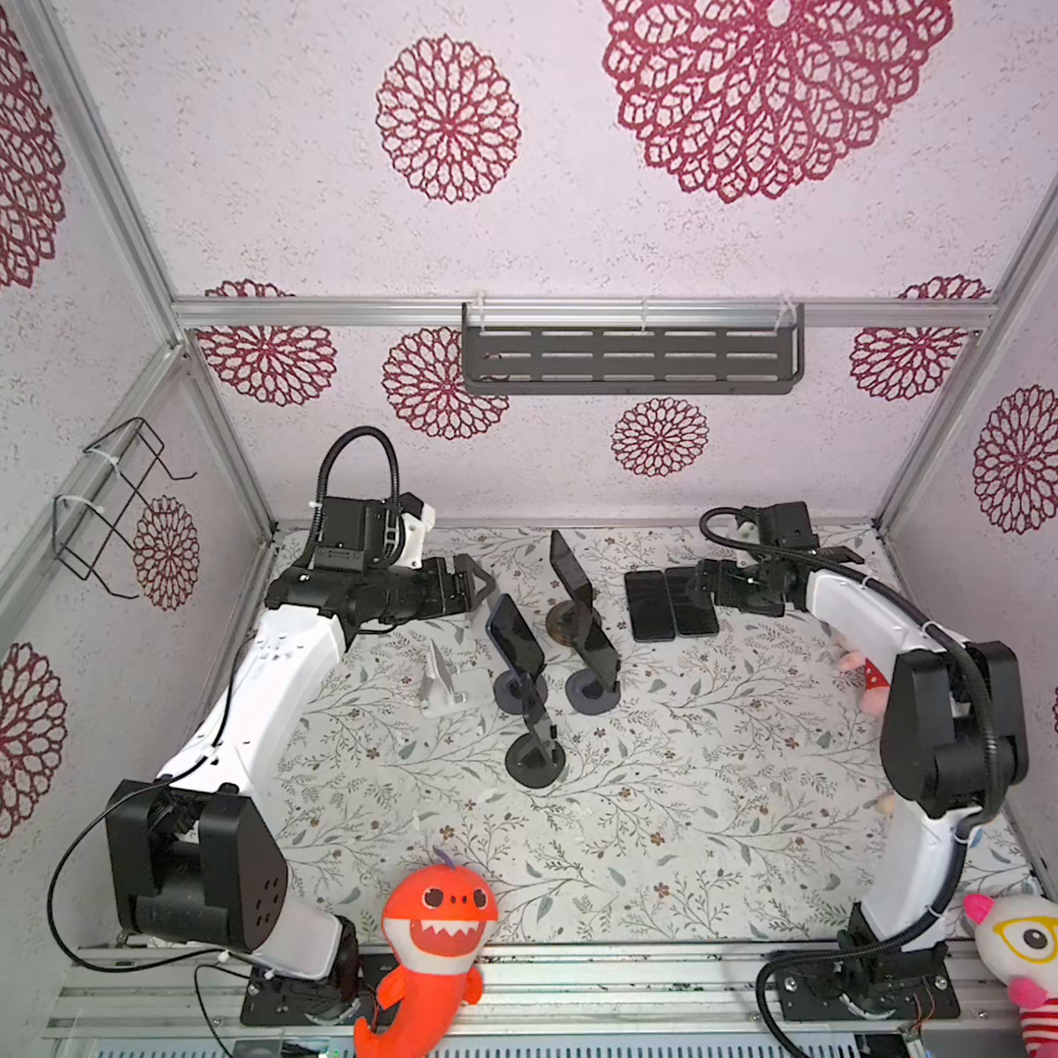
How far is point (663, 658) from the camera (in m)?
1.05
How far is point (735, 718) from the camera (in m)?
0.98
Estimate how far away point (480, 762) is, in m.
0.94
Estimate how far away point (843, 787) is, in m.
0.92
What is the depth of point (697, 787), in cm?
91.7
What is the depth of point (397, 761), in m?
0.94
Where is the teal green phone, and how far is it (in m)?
(651, 614), 1.100 m
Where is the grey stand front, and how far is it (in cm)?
(532, 760), 90.3 cm
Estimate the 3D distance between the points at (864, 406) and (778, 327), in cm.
26.2
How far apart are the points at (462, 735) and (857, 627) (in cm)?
56.6
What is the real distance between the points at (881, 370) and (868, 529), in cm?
31.0
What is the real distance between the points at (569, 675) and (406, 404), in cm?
52.2
